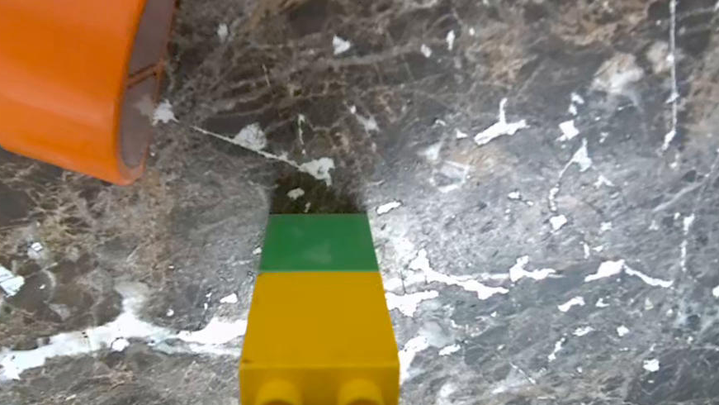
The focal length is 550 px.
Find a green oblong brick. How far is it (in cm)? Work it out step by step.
Location: (308, 240)
Edges: (263, 242), (371, 242)
Apparent size = 371 - 263 = 108 px
Actual size: about 3.0 cm
Depth = focal length * actual size / apparent size = 550 * 3.0 / 108 = 15.3 cm
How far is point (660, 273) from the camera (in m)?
0.19
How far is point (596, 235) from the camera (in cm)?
18.3
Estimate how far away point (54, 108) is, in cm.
12.5
